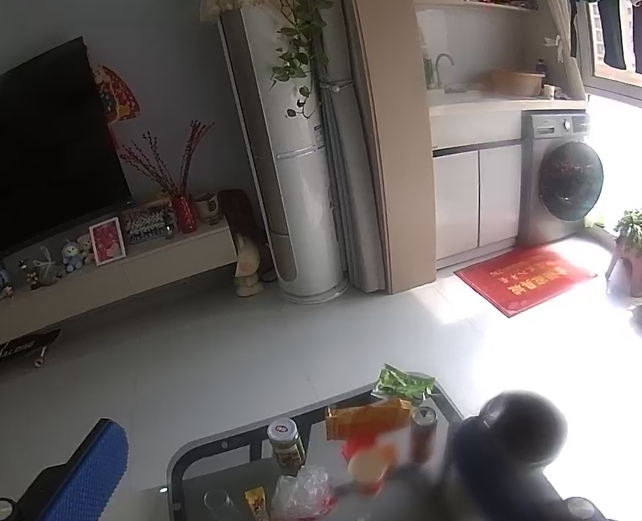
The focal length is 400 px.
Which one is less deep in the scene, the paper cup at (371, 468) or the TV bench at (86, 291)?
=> the paper cup
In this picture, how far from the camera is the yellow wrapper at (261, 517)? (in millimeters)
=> about 658 mm
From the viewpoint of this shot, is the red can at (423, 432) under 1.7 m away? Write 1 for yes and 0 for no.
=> 1
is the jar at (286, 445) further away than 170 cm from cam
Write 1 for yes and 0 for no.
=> 0
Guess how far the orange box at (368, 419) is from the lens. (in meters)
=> about 0.830 m
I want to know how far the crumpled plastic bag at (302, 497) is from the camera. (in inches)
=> about 25.0 in
